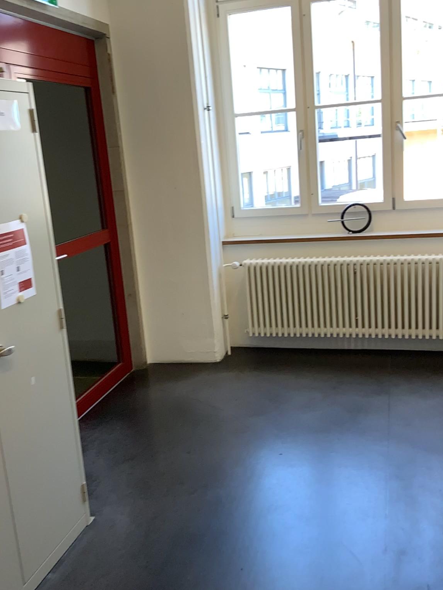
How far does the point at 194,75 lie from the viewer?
4.20 metres

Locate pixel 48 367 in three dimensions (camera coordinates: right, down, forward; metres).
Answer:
(-0.69, 0.29, 2.50)

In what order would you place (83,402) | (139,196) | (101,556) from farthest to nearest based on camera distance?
(139,196) → (83,402) → (101,556)

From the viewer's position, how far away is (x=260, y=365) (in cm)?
454

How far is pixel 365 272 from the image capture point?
176 inches

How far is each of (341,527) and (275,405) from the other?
1.27 metres

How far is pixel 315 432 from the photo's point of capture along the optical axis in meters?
3.45

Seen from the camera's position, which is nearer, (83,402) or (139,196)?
(83,402)

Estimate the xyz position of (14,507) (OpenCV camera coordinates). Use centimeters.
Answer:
(-75, 76, 227)

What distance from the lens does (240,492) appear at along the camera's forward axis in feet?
9.59

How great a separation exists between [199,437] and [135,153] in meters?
2.11

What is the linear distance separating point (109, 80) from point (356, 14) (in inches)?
72.2

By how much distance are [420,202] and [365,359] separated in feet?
4.06

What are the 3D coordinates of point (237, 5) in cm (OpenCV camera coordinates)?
(12, -212, 445)

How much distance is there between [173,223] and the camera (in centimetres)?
448

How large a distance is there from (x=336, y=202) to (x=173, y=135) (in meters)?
1.37

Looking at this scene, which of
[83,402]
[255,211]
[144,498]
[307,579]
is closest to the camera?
[307,579]

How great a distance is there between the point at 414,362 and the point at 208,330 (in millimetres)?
1500

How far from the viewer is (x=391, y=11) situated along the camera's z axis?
421cm

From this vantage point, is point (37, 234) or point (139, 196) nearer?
point (37, 234)

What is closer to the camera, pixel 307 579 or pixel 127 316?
pixel 307 579

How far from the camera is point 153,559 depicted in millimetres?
2502

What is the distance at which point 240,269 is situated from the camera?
474 centimetres
